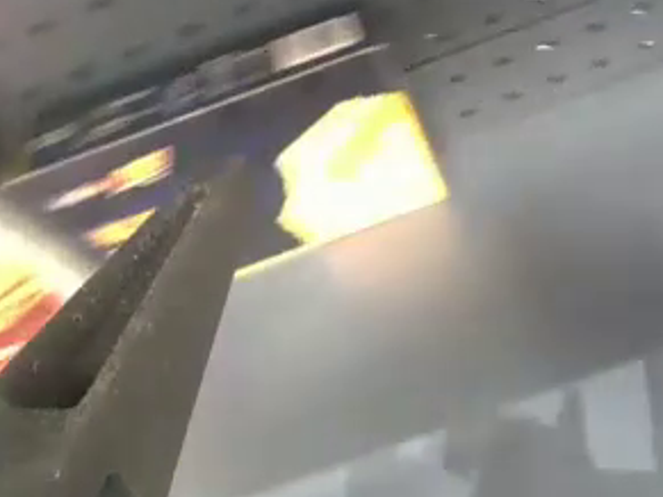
Say the depth of the surface at (367, 181). (Unit: centimetres) Format: JSON
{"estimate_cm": 35.9}
closer to camera: the surface at (559, 233) or the surface at (625, 466)? Format: JSON
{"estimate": "surface at (625, 466)"}
Which of these two is further from the camera: the surface at (481, 238), the surface at (62, 381)? Format: JSON
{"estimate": "surface at (481, 238)"}
